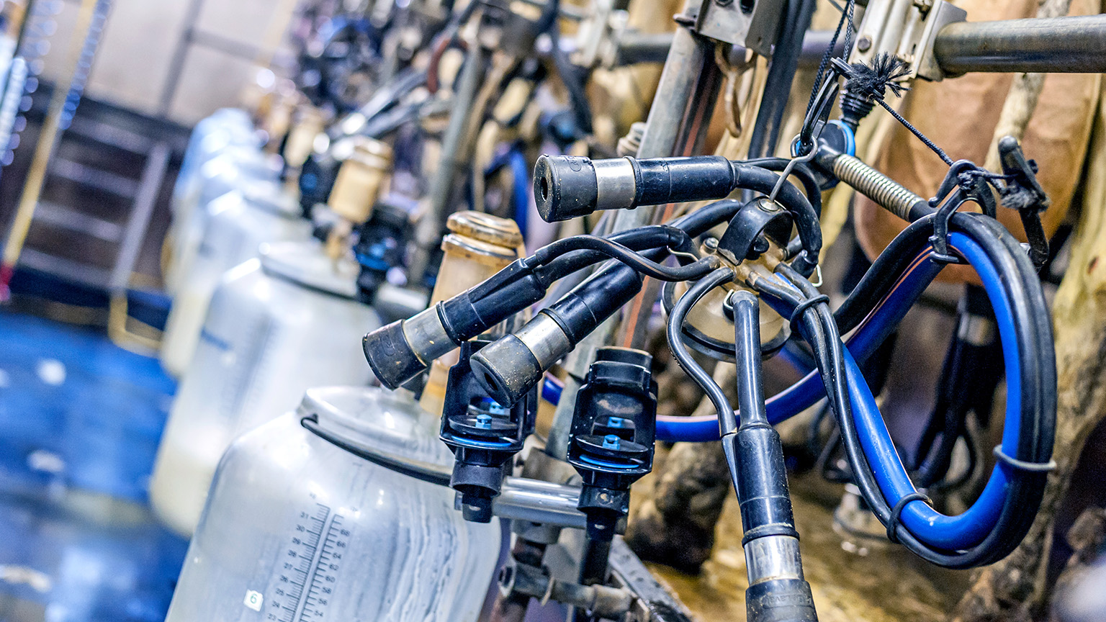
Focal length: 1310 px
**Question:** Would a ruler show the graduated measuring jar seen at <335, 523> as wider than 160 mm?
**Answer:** yes

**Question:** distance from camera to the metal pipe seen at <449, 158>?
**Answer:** about 198.0 cm

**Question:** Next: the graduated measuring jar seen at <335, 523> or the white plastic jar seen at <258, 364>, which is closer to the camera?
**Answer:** the graduated measuring jar

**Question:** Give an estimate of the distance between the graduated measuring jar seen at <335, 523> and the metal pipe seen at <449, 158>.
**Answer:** about 95.4 cm

